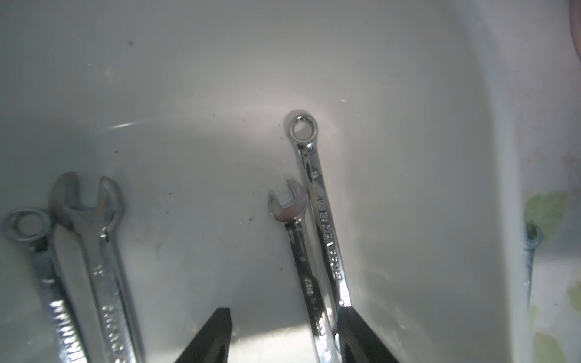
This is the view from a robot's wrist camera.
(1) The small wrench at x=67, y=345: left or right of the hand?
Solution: left
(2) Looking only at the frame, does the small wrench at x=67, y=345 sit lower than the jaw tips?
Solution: yes
